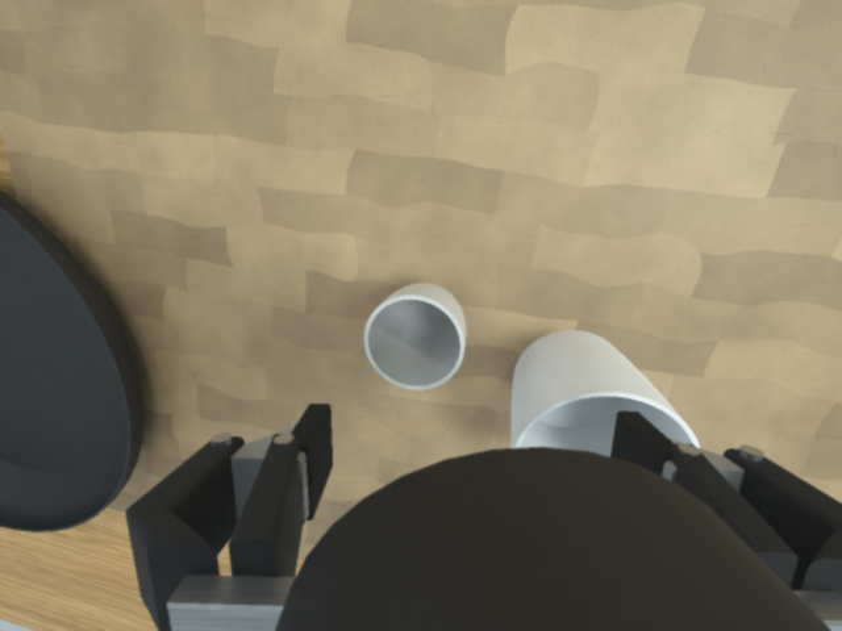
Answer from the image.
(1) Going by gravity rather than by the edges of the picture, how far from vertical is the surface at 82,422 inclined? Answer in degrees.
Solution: 90
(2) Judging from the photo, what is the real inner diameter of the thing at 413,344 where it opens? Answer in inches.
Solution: 1.7
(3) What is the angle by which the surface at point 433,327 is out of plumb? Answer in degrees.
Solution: 89
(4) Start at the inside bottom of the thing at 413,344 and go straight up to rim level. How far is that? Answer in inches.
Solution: 1.8
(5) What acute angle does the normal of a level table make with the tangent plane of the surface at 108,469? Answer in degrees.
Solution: 64
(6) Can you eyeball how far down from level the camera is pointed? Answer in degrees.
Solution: 69
